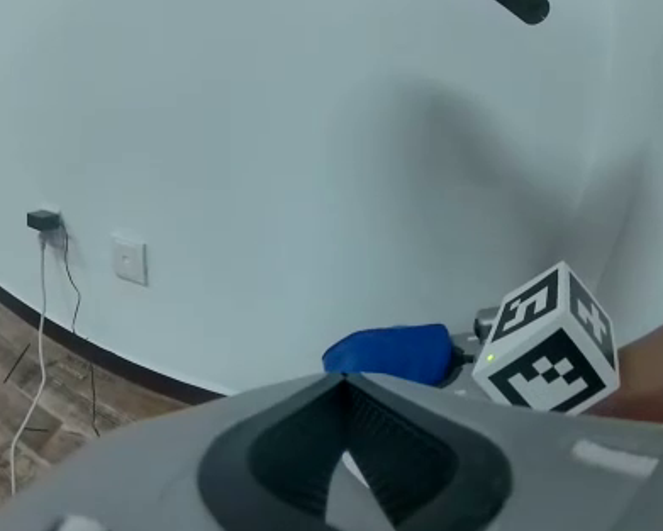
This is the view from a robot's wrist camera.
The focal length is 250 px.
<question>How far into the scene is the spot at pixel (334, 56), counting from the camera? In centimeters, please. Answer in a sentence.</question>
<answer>The spot at pixel (334, 56) has a depth from the camera of 31.1 cm.</answer>
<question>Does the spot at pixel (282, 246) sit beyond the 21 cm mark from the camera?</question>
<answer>yes</answer>
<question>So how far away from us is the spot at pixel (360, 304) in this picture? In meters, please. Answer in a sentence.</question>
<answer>The spot at pixel (360, 304) appears at a camera distance of 0.459 m.</answer>
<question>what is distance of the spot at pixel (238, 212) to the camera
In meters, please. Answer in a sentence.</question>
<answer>Along the camera's viewing axis, the spot at pixel (238, 212) is 0.402 m out.</answer>
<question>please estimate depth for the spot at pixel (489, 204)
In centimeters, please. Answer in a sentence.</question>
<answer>Looking through the camera, the spot at pixel (489, 204) is about 38.7 cm away.</answer>
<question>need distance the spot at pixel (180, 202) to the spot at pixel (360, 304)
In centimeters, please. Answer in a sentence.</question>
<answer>A straight line from the spot at pixel (180, 202) to the spot at pixel (360, 304) would be 36.3 cm long.</answer>
